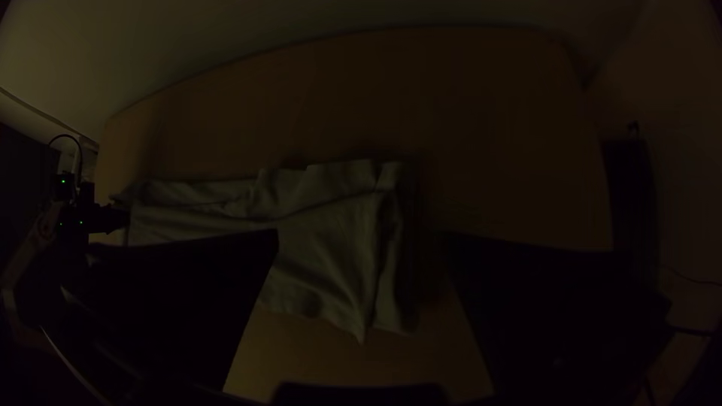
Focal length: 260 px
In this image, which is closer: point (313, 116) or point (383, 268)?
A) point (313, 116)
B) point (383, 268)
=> B) point (383, 268)
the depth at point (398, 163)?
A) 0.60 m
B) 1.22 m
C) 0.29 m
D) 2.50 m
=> C) 0.29 m
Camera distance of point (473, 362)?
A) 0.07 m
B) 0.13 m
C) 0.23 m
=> C) 0.23 m
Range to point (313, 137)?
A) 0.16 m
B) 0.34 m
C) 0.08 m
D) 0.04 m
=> B) 0.34 m
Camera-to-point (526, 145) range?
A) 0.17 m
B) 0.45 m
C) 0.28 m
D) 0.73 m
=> C) 0.28 m
